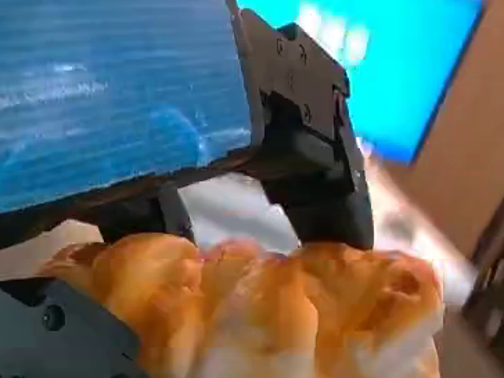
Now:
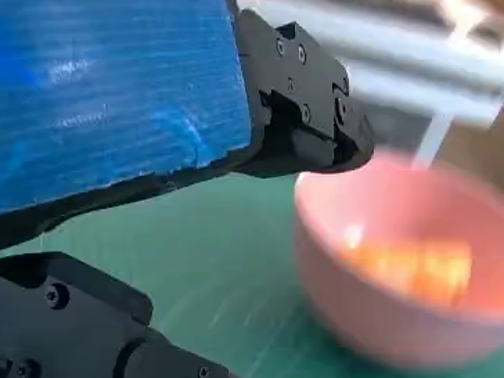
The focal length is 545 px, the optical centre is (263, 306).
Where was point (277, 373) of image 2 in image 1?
out of view
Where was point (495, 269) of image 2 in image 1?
out of view
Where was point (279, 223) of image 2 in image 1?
out of view
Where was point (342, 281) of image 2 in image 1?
out of view
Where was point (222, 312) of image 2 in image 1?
out of view
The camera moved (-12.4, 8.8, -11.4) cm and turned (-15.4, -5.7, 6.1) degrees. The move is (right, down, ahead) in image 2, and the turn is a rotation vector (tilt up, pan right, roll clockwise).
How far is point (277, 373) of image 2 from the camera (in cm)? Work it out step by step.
Same point in image 1: out of view, so can't triangulate
Depth ≈ 35.9 cm
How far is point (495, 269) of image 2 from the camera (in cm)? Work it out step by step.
Same point in image 1: out of view, so can't triangulate
Depth ≈ 41.6 cm
